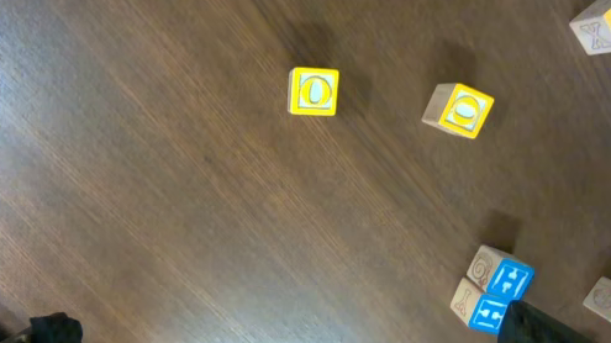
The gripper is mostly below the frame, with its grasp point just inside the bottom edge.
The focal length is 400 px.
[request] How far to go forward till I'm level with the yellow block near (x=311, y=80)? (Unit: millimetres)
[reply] 201 millimetres
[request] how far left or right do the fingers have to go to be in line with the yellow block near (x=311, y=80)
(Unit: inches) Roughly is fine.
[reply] 1 inch right
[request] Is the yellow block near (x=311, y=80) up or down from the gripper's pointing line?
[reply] up
